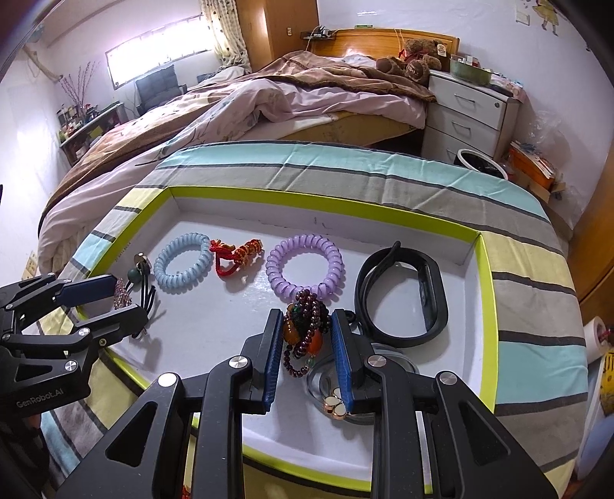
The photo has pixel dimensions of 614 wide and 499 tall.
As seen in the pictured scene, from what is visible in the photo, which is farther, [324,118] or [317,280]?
[324,118]

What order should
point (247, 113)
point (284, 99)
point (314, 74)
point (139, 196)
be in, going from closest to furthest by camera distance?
1. point (139, 196)
2. point (247, 113)
3. point (284, 99)
4. point (314, 74)

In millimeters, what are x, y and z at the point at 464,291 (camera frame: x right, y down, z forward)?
(111, 24, 136)

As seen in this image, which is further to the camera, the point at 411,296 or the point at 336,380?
the point at 411,296

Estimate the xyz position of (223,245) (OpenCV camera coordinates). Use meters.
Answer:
(-0.055, -0.008, 0.152)

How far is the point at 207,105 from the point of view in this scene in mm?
724

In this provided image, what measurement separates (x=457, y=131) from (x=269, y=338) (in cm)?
119.6

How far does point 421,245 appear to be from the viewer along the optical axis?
15.0cm

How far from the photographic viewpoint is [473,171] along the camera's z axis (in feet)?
0.728

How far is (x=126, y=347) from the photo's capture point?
0.425 feet

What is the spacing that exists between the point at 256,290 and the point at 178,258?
3.22 inches

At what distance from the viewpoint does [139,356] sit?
126 mm

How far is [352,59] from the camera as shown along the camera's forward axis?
1.238m

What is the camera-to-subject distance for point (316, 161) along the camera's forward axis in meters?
0.256

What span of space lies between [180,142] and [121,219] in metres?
0.379

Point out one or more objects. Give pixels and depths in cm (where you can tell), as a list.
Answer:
- black wristband (403, 296): 14.0 cm
- dark bead bracelet (307, 307)
- small clear round dish (319, 380)

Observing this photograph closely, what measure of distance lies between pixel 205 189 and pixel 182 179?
12.0 centimetres

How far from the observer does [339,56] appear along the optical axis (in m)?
1.469
